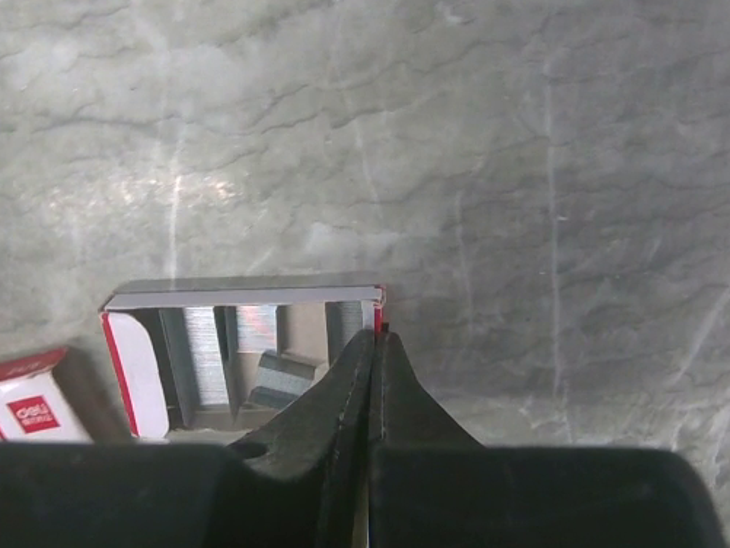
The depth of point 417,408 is 93 mm.
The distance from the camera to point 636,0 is 116 mm.
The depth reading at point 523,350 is 153 mm.
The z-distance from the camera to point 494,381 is 157 mm.
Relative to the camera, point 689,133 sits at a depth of 127 mm.
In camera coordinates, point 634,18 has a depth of 117 mm.
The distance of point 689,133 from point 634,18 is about 30 mm.
